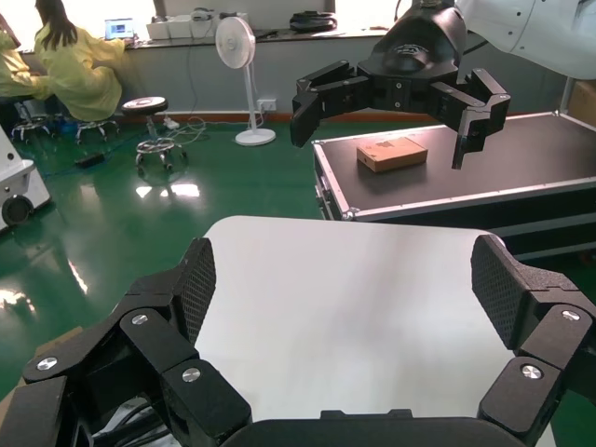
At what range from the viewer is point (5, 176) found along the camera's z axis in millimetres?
2341

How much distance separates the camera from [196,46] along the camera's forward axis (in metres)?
3.488

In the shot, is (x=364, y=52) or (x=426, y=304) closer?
(x=426, y=304)

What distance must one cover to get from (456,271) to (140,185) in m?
2.532

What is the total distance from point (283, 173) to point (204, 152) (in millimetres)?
746

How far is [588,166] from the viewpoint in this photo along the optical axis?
1.468 m

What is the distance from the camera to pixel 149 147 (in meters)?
3.143

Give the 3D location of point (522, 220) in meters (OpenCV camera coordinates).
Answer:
(0.803, -0.011, 1.404)

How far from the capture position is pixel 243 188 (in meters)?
2.750

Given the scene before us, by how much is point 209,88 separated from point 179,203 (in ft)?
5.094

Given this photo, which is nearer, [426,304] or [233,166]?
[426,304]

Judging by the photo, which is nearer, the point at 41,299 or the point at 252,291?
the point at 252,291

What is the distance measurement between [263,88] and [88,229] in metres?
1.921

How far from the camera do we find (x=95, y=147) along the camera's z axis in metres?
3.391

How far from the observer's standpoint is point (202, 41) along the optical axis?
11.480 ft

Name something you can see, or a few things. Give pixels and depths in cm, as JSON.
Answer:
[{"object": "black case", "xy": [499, 177], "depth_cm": 145.4}]

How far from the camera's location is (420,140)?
5.994ft

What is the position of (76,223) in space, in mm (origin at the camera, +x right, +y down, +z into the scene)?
(-1285, -2, 2410)
